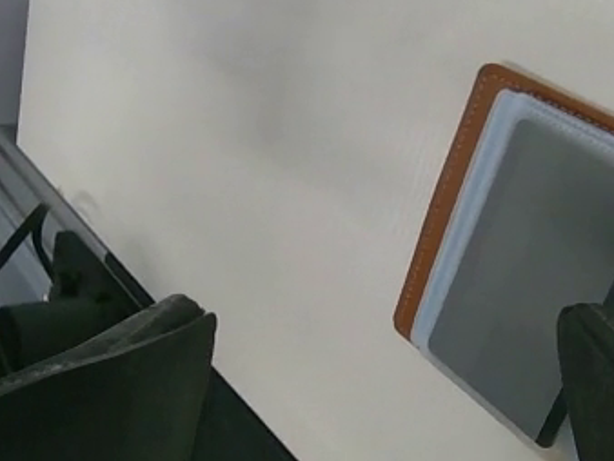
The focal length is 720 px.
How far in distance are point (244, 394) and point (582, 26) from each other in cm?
23.9

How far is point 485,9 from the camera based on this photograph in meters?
0.23

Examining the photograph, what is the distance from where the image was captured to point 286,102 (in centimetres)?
31.7

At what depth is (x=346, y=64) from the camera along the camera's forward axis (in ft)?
0.93

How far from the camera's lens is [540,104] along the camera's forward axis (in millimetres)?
205

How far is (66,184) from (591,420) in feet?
1.55

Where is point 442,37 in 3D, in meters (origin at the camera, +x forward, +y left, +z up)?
(0.243, -0.047, 0.067)

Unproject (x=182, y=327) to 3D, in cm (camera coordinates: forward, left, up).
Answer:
(13.2, 2.2, -1.8)

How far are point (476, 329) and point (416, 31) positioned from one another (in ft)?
0.35

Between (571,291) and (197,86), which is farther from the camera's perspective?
(197,86)

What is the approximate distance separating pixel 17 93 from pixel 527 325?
0.58m

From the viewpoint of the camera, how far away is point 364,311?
0.929 feet

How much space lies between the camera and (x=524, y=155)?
8.21 inches

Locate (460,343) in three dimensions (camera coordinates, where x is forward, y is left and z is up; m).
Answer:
(0.232, -0.051, -0.038)

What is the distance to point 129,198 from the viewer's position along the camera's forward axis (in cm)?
44.9

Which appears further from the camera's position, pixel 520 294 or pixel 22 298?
pixel 22 298

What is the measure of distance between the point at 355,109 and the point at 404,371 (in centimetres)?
10.3

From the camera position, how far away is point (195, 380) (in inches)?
5.62

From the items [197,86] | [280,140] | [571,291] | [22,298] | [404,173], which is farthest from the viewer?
[22,298]

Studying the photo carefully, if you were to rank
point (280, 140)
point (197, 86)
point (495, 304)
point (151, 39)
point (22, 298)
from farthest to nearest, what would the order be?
point (22, 298) > point (151, 39) > point (197, 86) > point (280, 140) > point (495, 304)

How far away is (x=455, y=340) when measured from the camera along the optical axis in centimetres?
23.4

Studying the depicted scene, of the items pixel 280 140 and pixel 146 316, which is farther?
pixel 280 140

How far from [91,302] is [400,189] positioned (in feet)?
0.86
